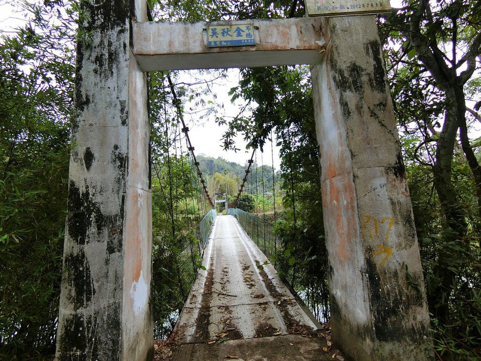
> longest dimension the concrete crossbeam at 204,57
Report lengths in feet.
6.7 ft.
